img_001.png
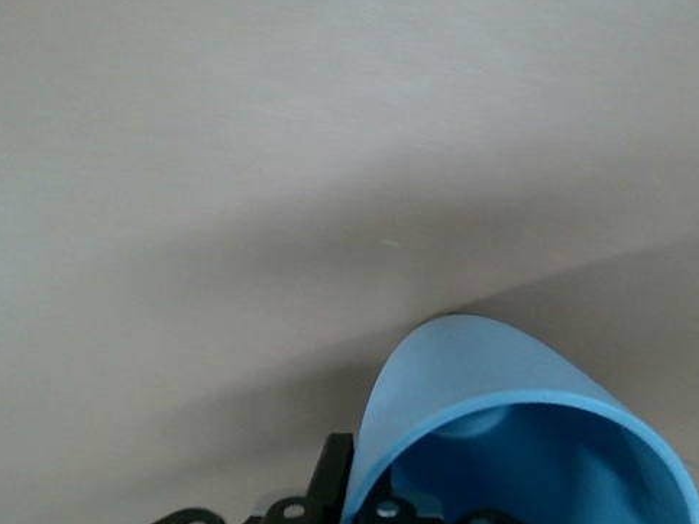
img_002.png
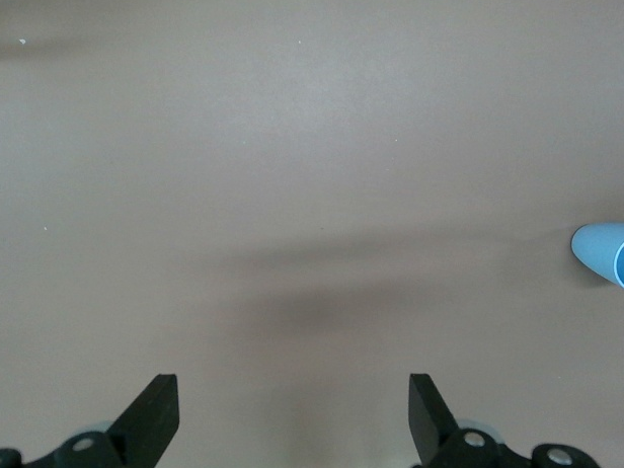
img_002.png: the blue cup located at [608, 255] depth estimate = 46.0 cm
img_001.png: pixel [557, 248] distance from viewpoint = 21.2 cm
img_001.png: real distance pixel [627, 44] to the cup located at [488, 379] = 14.3 cm
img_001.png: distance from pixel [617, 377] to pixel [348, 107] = 15.2 cm
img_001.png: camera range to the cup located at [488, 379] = 12.6 cm
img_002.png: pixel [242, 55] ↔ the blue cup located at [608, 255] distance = 51.7 cm
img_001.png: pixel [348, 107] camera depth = 20.9 cm
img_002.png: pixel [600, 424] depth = 60.3 cm
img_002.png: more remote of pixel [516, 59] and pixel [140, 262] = Pixel [140, 262]
